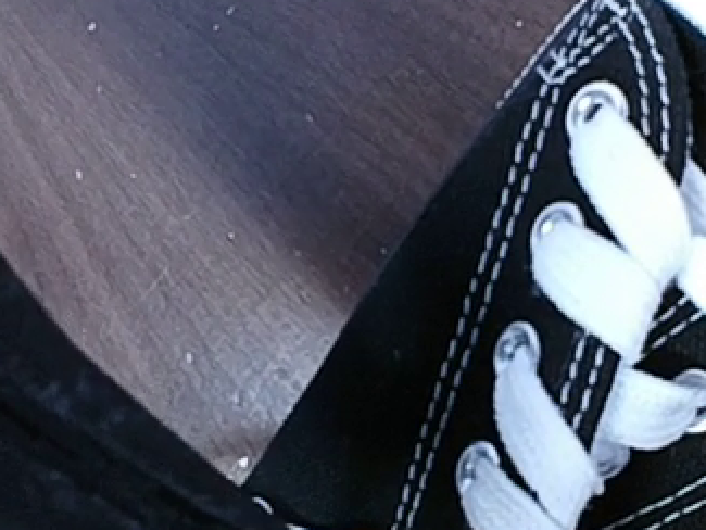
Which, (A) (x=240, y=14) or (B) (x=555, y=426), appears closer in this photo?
(B) (x=555, y=426)

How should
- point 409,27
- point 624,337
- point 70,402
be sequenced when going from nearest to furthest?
point 70,402
point 624,337
point 409,27

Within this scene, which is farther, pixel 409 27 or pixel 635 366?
pixel 409 27

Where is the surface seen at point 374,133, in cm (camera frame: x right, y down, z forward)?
(0.4, -2.8, 15.4)

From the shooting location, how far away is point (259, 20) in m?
0.177

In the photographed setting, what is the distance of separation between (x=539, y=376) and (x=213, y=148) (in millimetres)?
113

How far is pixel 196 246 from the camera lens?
0.573 feet

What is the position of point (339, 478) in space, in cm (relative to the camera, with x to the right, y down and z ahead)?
(-0.2, 3.3, 11.2)

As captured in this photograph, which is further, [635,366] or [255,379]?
[255,379]

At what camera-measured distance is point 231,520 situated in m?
0.065

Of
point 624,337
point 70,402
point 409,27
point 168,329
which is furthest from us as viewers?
point 168,329

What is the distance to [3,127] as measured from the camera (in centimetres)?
23.0

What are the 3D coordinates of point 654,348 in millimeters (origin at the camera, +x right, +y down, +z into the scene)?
(39, 11, 89)

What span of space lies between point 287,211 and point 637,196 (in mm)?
93

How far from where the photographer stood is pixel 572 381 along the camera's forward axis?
0.279ft

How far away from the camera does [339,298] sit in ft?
0.499

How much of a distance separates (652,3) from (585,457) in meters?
0.060

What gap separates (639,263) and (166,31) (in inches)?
6.10

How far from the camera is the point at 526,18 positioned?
140 mm

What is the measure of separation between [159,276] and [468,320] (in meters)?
0.100

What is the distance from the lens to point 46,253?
0.205m

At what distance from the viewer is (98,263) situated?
7.58 inches
